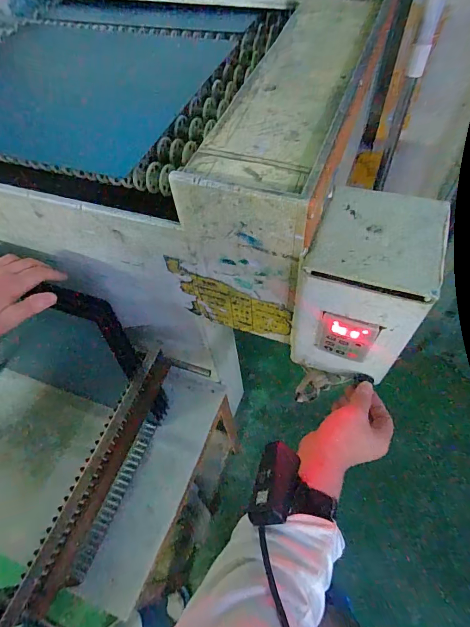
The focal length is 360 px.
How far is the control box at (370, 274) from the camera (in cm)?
44.1
